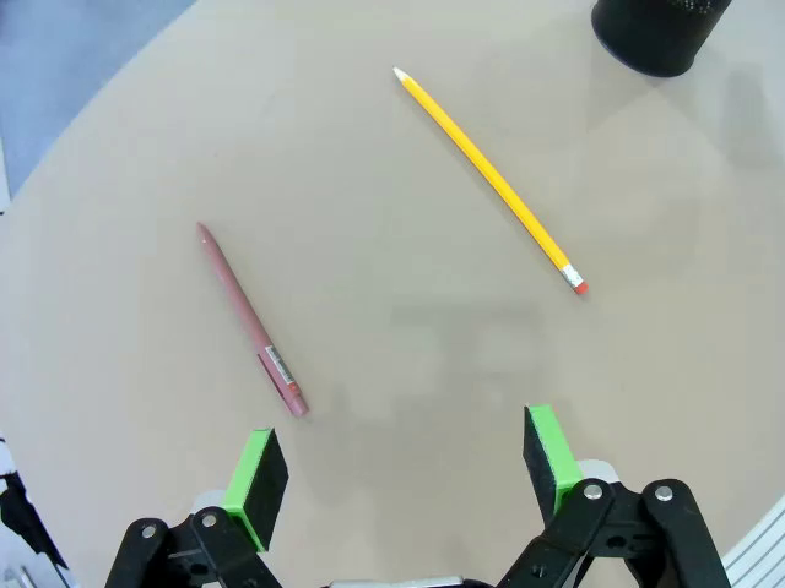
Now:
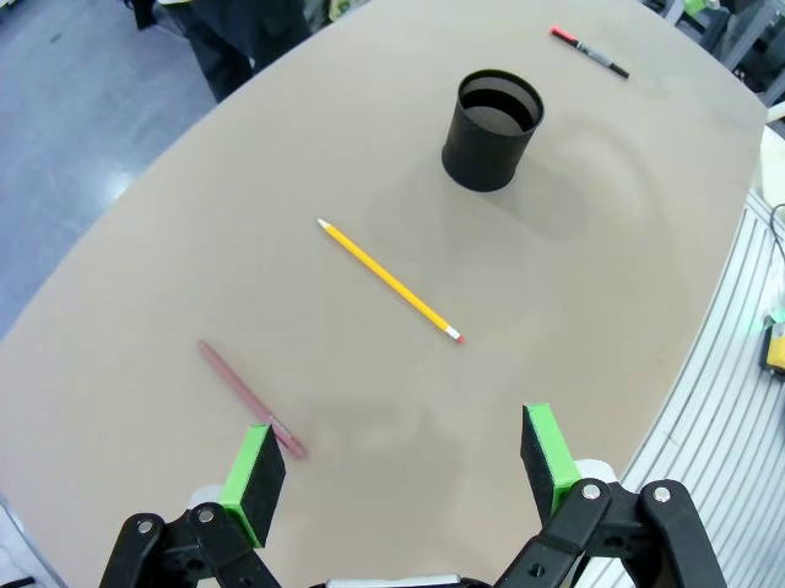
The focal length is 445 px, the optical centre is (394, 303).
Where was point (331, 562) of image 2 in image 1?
[311, 564]
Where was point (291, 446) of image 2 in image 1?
[289, 398]
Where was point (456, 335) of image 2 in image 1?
[577, 280]
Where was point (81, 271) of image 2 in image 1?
[93, 125]
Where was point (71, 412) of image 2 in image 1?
[52, 294]
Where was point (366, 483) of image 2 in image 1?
[383, 474]
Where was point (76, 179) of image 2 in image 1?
hidden
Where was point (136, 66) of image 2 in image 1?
out of view
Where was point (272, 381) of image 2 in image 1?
[283, 295]
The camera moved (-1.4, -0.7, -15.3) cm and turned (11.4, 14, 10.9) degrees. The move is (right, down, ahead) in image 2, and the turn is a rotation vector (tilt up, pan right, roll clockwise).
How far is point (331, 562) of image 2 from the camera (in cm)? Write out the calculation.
In image 1: (311, 564)
Lens distortion: too large to triangulate
Depth by eye: about 34.6 cm
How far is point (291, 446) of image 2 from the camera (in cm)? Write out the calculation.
In image 1: (289, 398)
Lens distortion: too large to triangulate
Depth by eye: about 37.1 cm
